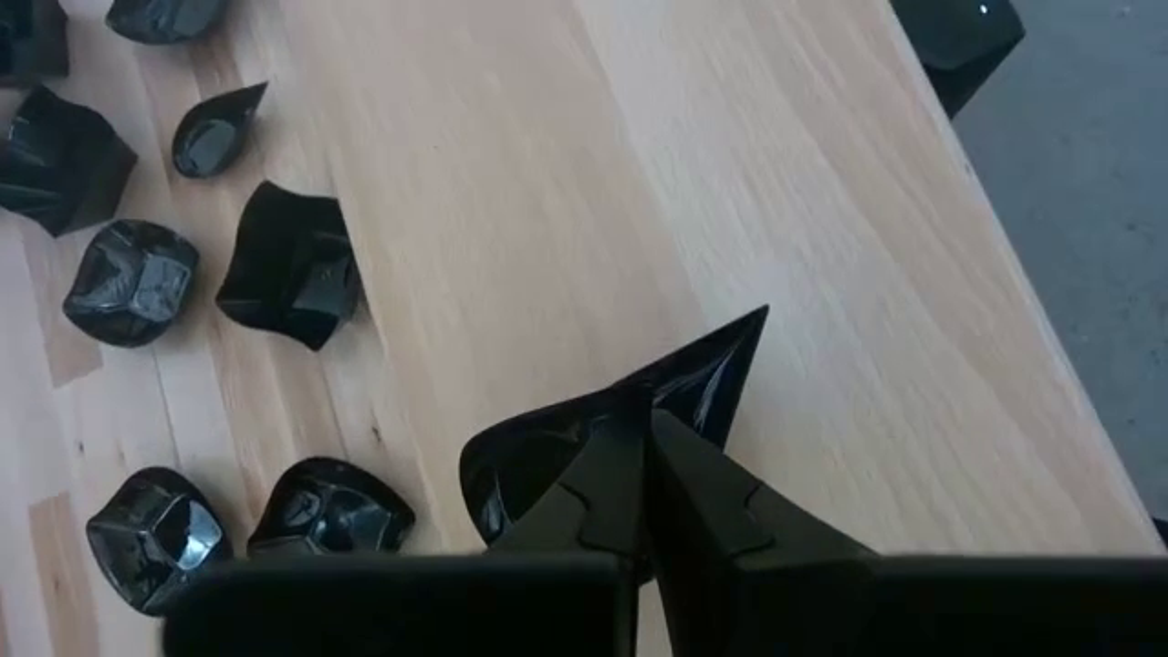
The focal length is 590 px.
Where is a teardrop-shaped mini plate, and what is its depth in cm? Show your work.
Position in the image: (216, 121)
Edge pixels: (195, 178), (228, 93)
Size in the image = sqrt((228 - 195)^2 + (178 - 93)^2) = 91 px
Physical size ≈ 6.3 cm
Depth = focal length * physical size / size in the image = 590 * 6.3 / 91 = 40.8 cm
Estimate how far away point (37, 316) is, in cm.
43.6
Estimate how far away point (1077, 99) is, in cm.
103.8
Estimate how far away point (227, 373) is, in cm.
39.6
